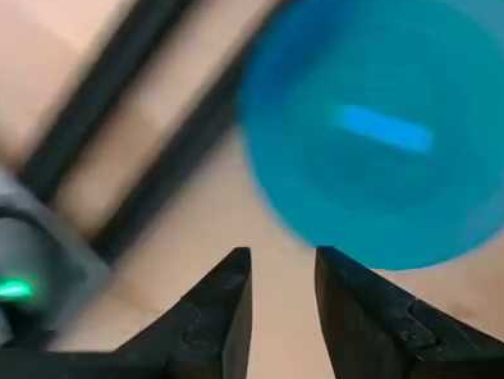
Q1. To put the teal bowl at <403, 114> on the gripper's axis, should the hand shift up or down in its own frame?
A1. Up.

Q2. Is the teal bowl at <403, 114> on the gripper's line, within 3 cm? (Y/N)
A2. N.

